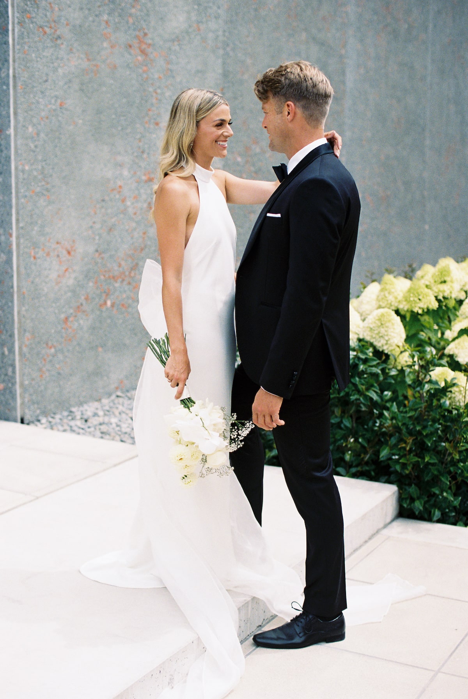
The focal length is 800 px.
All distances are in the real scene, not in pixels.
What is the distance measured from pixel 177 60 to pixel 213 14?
61 cm

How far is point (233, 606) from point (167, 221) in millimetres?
1284

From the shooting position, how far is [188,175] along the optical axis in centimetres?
258

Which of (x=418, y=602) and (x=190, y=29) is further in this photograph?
(x=190, y=29)

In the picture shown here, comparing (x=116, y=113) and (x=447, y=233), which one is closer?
(x=116, y=113)

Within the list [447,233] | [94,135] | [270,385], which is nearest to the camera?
[270,385]

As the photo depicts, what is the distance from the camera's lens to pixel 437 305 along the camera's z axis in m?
4.82

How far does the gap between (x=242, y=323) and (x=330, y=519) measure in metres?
0.70

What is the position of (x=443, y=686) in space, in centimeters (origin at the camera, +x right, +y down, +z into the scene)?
(65, 105, 248)

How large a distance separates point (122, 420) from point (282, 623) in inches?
108

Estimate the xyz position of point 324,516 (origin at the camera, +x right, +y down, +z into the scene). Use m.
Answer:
(0.30, 0.55, 2.60)

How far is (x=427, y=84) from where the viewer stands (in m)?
10.1

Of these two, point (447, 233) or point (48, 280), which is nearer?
point (48, 280)

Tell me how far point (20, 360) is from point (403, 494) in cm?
256

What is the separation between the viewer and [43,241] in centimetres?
512

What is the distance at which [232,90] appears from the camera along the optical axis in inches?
261

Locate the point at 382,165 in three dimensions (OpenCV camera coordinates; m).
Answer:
(1.69, -2.09, 9.03)

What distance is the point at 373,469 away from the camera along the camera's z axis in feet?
13.8

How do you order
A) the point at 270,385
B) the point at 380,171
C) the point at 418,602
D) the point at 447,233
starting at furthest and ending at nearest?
1. the point at 447,233
2. the point at 380,171
3. the point at 418,602
4. the point at 270,385

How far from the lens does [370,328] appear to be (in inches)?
171

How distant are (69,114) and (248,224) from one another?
222 cm

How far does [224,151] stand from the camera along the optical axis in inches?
105

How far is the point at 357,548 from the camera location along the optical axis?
3.60m
